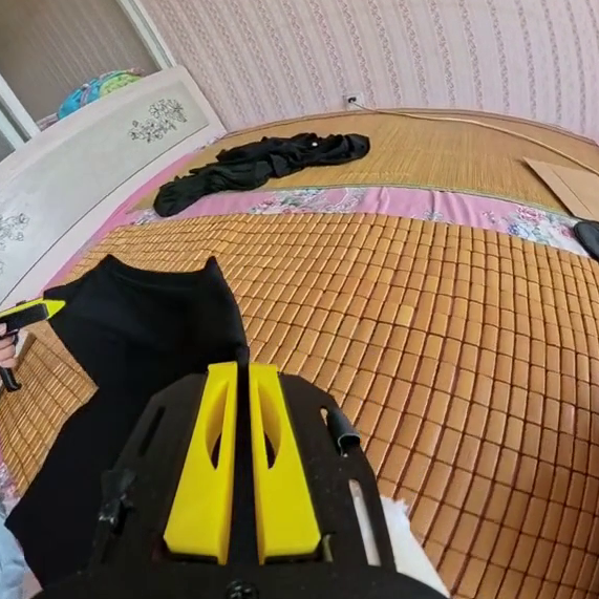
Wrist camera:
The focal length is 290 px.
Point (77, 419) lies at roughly 0.345 metres from the camera.
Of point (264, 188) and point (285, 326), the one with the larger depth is point (264, 188).
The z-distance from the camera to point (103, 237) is 0.913 metres.
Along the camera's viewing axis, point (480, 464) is 0.221 metres out.
